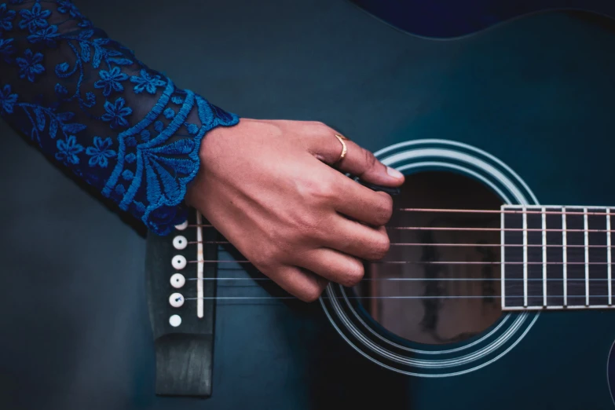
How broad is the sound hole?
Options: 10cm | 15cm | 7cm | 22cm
10cm
